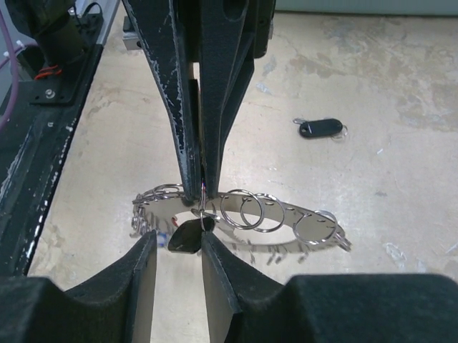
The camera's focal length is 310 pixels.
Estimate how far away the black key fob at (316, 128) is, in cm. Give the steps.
Real size ≈ 4.9 cm
Edge pixels: (299, 131), (342, 125)
Apparent size = √((342 - 299)² + (131 - 125)²) = 43 px
Depth = focal length × real size / apparent size = 310 × 4.9 / 43 = 35.3 cm
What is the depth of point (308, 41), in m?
0.439
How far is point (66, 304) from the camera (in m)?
0.042
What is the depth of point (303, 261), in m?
0.300
